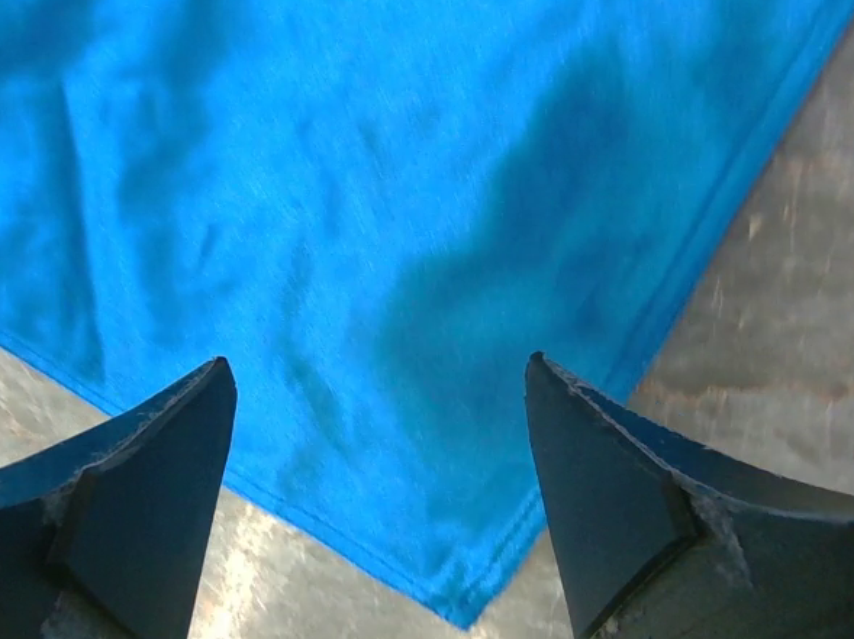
Prompt: how far do I still have to push forward to be even with the bright blue wrinkly cloth napkin seen at (369,173)
Use a full sentence.
Response: Depth-wise, along the approach, the bright blue wrinkly cloth napkin seen at (369,173) lies in front of the fingers by 5.6 centimetres.

Prompt: Estimate how far the bright blue wrinkly cloth napkin seen at (369,173) sits to the left or right of the gripper tips. Use a full sentence.
Response: The lateral shift required before the jaws line up with the bright blue wrinkly cloth napkin seen at (369,173) is 0.3 centimetres to the left.

